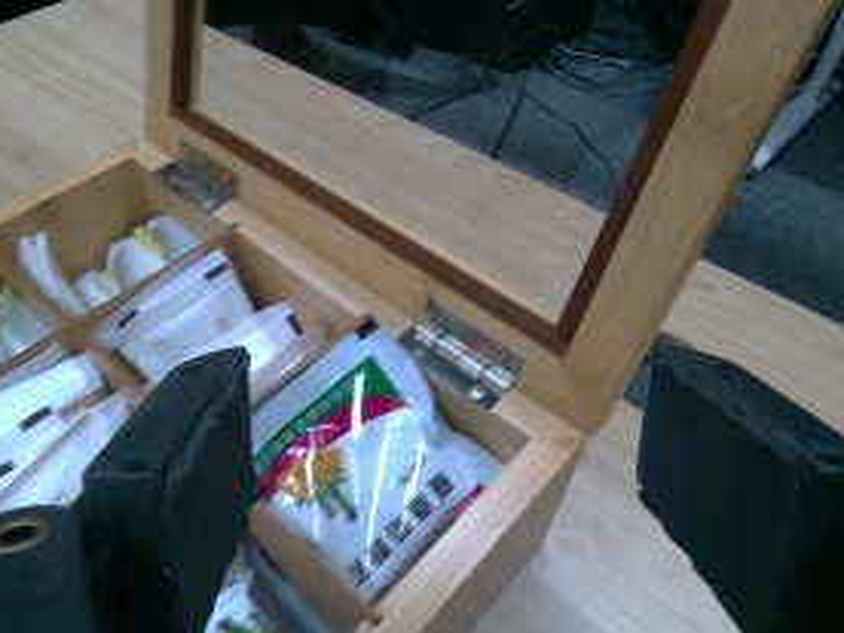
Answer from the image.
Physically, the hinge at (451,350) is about 37 millimetres in length.
